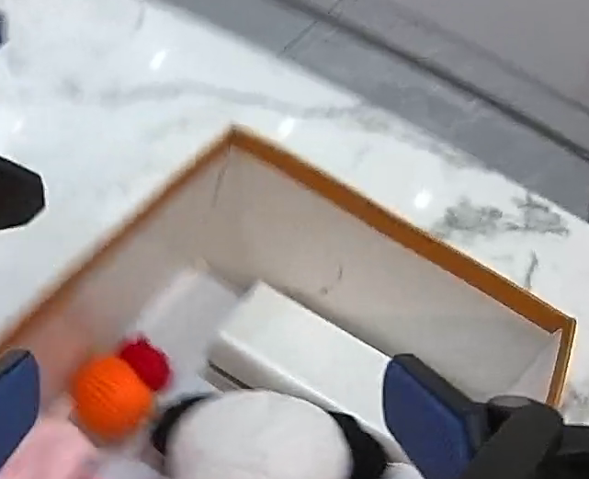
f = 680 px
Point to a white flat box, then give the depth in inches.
(300, 335), 14.8 inches

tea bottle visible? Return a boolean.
false

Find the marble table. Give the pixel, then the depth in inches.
(134, 68), 21.4 inches

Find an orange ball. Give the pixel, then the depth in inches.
(113, 390), 12.5 inches

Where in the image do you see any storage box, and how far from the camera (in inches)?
(460, 265), 12.9 inches

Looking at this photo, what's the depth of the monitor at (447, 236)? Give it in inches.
I don't see any monitor in this image.

